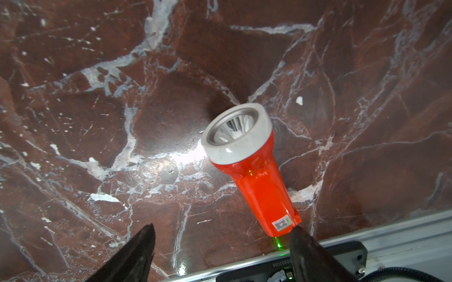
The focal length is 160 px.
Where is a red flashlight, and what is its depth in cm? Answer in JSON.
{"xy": [237, 139], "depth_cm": 9.2}
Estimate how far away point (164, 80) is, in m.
0.12
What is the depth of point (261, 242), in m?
0.20
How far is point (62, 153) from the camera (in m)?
0.14
